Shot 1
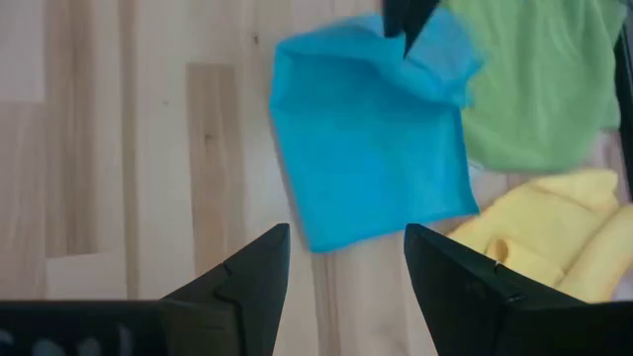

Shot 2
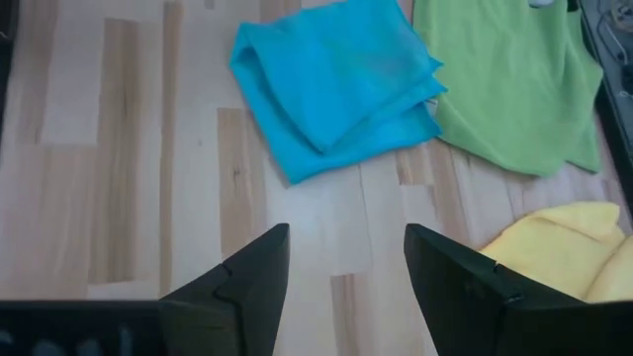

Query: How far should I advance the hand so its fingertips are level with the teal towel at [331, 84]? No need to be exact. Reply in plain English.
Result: Measured along the approach axis, the fingertips are short of the teal towel at [331, 84] by 227mm.
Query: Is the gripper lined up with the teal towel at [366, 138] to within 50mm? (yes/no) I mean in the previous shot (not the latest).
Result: Yes.
